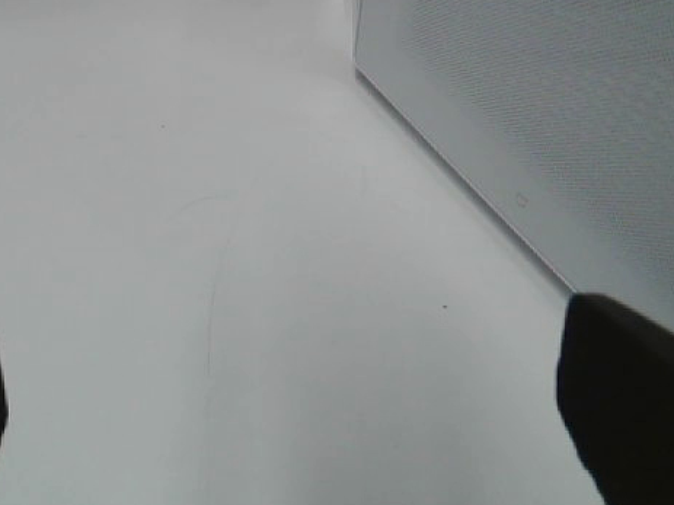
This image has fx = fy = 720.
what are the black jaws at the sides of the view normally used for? they're used for gripping and picking things up.
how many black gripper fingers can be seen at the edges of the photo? two of them
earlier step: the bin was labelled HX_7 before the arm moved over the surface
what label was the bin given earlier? it was HX_7
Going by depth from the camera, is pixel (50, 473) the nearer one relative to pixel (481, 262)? yes
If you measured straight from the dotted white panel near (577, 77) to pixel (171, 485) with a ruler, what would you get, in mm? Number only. 279
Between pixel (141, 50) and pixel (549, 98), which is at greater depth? pixel (141, 50)
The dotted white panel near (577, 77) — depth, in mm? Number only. 356
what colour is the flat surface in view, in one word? white
